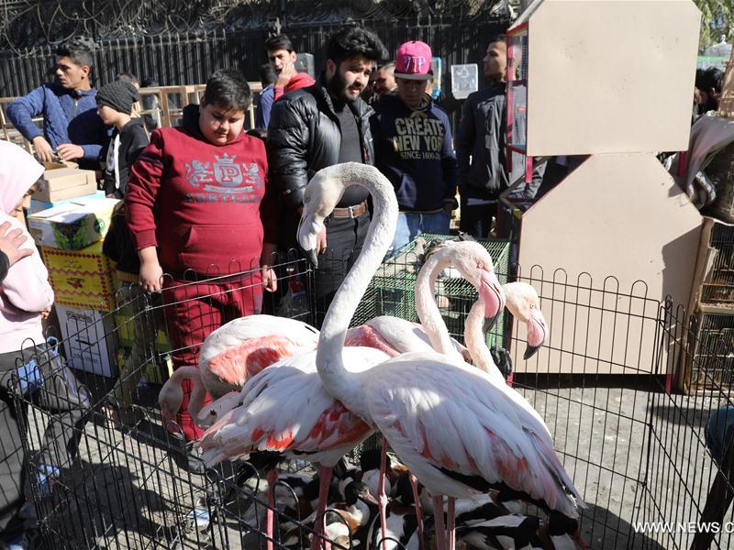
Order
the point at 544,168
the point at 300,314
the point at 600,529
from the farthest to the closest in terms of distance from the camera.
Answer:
the point at 544,168 > the point at 300,314 > the point at 600,529

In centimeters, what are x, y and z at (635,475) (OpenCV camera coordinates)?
(146, 109, 349)

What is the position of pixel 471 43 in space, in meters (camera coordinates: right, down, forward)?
(1.95, -4.34, 12.05)

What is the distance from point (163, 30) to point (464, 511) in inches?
543

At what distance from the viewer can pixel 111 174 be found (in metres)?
4.98

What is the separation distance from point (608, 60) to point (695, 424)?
7.60ft

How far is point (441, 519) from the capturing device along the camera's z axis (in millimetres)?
2428

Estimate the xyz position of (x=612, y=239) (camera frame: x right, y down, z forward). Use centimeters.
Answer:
(156, -22, 408)

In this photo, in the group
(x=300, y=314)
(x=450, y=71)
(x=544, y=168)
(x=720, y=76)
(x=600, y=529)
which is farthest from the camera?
(x=450, y=71)

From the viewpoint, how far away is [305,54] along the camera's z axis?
11.1m

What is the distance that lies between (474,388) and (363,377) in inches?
15.9

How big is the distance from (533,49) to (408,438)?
2.60 metres

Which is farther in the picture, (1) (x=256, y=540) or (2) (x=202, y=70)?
(2) (x=202, y=70)

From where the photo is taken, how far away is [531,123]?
3.85m

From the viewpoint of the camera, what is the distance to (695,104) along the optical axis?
6309 mm

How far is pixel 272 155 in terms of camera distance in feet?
11.8

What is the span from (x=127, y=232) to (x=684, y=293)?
11.7 feet

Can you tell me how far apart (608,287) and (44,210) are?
153 inches

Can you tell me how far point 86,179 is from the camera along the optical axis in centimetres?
472

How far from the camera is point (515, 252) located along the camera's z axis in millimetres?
4263

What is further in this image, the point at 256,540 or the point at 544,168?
the point at 544,168

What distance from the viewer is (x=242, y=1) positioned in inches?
559

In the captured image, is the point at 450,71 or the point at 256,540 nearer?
the point at 256,540
